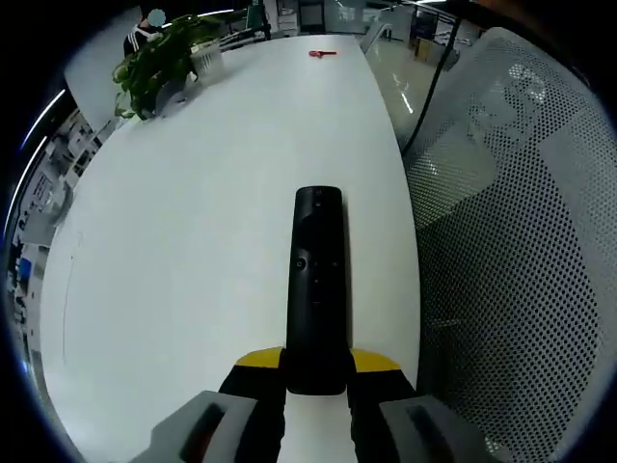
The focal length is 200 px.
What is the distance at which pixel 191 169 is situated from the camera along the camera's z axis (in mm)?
212

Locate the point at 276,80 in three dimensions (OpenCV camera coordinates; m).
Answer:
(-0.091, -0.350, 0.319)

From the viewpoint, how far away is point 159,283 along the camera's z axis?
0.152 metres

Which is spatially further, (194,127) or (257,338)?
(194,127)

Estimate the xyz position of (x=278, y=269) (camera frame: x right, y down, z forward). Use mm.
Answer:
(-31, 18, 153)

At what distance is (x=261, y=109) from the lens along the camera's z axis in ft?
0.852

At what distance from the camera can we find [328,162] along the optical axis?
0.196 meters

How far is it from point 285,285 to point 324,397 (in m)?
0.088

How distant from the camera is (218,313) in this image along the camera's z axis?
0.459 feet

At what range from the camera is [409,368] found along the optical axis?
0.377 ft

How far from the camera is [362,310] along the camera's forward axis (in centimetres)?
13.6

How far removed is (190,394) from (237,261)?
0.126 m

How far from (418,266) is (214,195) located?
0.205 m

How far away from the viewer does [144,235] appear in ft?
0.578

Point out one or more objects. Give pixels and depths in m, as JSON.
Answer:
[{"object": "black remote control", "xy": [317, 280], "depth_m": 0.116}, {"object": "white tabletop", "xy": [193, 241], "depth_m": 0.168}]

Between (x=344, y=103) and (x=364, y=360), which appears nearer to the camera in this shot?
(x=364, y=360)

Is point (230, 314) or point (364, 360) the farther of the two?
point (230, 314)

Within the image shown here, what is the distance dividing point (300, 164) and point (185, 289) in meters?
0.164
